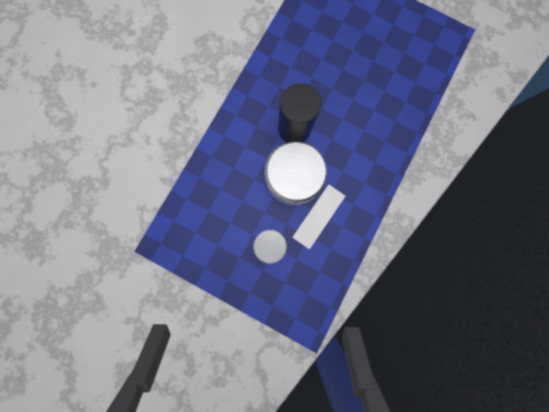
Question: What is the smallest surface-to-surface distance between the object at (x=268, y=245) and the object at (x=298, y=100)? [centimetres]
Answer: ~13.1 cm

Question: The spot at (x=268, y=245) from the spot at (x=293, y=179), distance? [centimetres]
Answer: ~9.2 cm

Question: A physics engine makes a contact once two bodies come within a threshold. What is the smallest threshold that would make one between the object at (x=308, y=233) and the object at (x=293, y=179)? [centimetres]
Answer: ~0.6 cm

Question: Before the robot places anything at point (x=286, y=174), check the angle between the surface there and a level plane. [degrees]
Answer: ~0°

